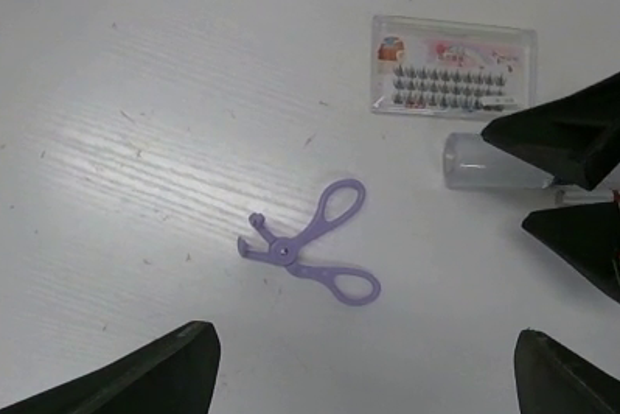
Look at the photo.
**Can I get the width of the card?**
6.5 cm

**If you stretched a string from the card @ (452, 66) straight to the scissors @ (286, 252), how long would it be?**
17.4 cm

